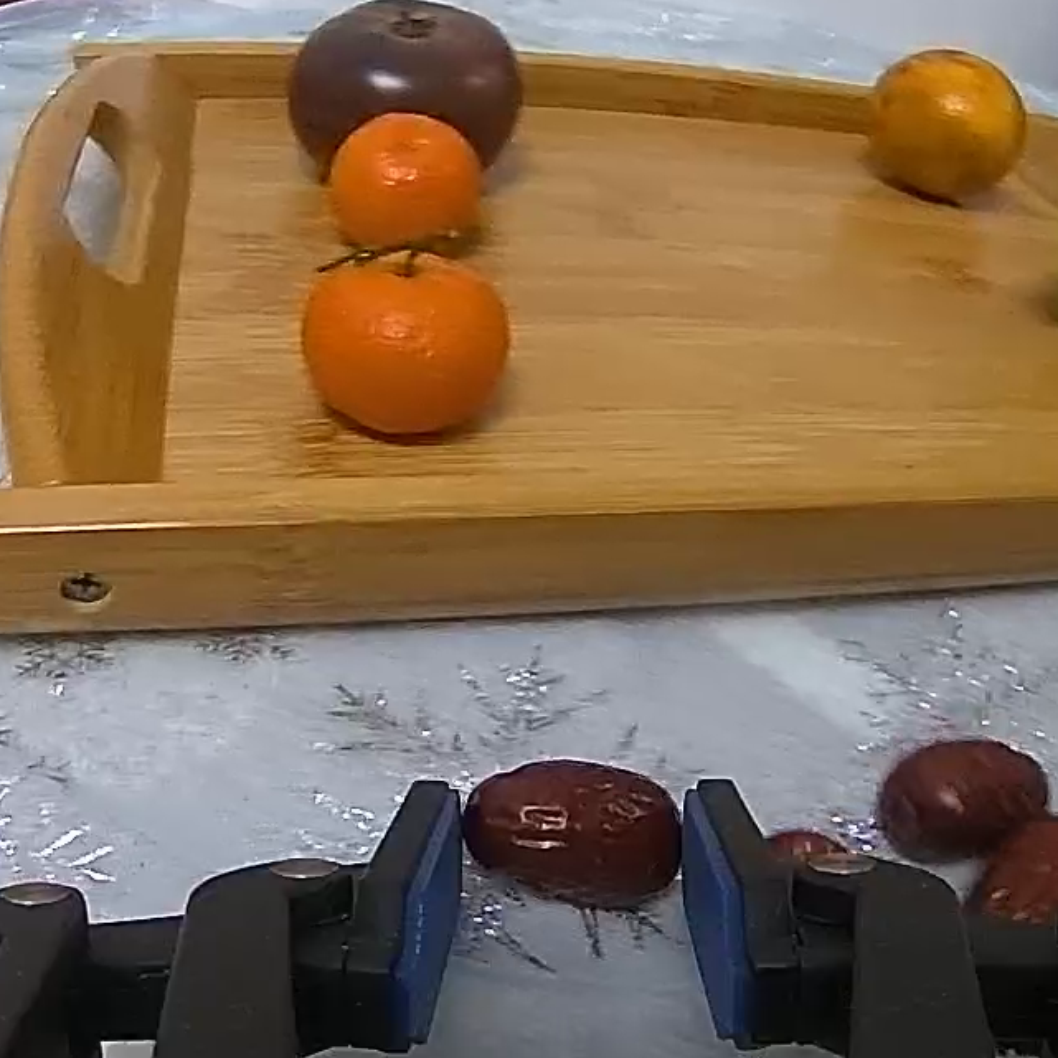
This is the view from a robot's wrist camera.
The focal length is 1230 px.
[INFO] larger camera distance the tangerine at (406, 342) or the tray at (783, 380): The tray
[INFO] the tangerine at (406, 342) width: 3.8cm
